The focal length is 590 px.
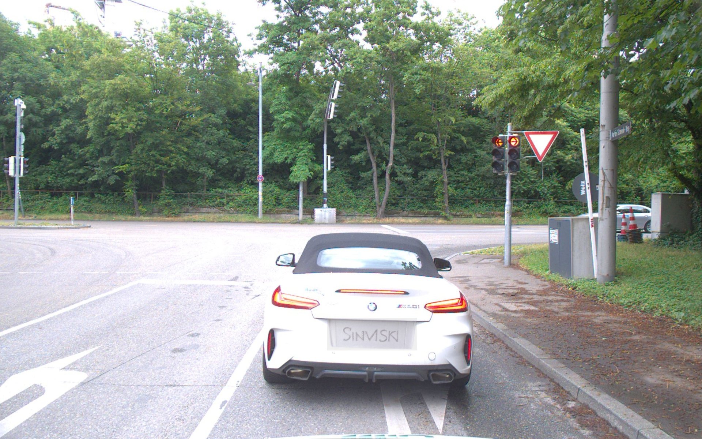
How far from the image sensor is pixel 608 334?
23.3 ft

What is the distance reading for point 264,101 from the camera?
1745 inches

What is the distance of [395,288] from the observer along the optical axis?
4.64m

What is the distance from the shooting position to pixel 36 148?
44.2m

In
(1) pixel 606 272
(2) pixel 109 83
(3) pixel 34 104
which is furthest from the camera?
(3) pixel 34 104

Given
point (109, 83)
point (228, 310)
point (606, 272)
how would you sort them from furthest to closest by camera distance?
point (109, 83), point (606, 272), point (228, 310)

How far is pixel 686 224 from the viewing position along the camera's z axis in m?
19.6

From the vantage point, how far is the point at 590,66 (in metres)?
9.97

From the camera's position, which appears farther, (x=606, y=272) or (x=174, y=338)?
(x=606, y=272)

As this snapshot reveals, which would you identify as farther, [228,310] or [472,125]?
[472,125]

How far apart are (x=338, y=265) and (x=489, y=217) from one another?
120ft

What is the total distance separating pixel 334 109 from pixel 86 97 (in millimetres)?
15425

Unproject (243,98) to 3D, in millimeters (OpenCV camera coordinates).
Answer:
(-8097, -7978, 42290)

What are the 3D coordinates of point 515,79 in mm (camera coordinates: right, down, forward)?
(4365, -3586, 16264)

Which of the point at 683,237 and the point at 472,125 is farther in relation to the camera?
the point at 472,125

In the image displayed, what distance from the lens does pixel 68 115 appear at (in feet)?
128

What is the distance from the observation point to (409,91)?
40.7 metres

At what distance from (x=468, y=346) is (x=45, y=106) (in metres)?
46.1

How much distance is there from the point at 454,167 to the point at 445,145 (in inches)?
107

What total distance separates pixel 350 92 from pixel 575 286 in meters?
29.3

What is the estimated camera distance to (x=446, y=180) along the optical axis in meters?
40.1

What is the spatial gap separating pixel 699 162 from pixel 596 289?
32.9 ft

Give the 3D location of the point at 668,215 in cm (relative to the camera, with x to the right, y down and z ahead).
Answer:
(1027, -3, 1948)
